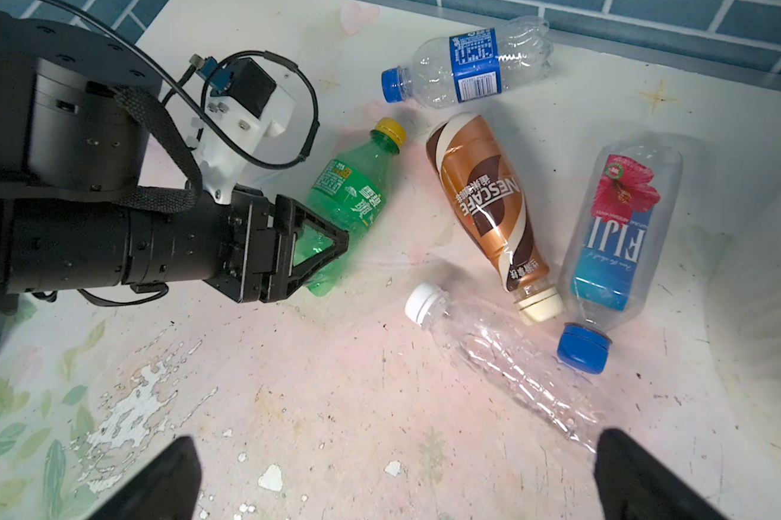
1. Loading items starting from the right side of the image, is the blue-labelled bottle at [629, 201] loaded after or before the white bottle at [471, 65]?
before
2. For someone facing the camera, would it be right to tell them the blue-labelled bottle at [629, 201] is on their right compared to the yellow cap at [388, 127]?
no
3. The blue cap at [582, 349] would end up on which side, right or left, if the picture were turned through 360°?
right
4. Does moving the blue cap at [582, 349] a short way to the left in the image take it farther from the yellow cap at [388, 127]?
no
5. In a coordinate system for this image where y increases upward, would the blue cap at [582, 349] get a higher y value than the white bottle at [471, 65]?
no
